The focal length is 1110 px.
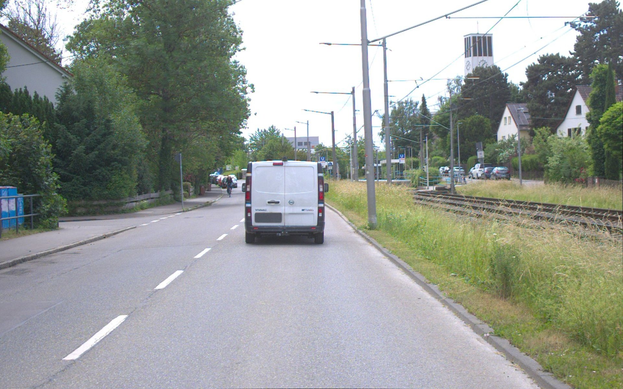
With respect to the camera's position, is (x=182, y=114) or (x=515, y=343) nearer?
(x=515, y=343)

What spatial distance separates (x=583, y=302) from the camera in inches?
362

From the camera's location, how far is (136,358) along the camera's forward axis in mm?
9476

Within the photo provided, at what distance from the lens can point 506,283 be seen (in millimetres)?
13095

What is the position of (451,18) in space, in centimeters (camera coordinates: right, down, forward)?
(402, -486, 3157)

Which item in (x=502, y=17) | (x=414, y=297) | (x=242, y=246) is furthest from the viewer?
(x=502, y=17)

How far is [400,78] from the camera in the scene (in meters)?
63.1

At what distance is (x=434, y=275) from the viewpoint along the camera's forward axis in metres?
16.6

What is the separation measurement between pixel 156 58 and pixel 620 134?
28696 millimetres

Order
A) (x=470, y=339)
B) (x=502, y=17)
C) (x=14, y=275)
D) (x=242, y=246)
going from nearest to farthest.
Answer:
(x=470, y=339), (x=14, y=275), (x=242, y=246), (x=502, y=17)

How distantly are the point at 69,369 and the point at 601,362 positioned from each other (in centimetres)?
420

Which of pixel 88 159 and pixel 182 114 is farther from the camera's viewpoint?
pixel 182 114

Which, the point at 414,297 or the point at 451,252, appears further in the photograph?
the point at 451,252

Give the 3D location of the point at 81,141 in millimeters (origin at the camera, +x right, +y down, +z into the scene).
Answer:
(-10994, -2376, 53635)

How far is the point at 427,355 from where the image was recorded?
31.7ft

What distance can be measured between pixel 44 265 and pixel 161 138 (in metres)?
47.3

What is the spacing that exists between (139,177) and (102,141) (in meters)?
3.01

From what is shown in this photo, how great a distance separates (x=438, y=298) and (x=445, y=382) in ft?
19.4

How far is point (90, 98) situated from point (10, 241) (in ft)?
100.0

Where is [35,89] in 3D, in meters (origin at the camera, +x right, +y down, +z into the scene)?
(-13.31, -4.88, 54.11)

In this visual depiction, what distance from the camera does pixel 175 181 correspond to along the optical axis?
71204 mm

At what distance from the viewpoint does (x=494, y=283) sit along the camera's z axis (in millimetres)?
13777

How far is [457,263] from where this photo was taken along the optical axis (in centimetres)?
1722
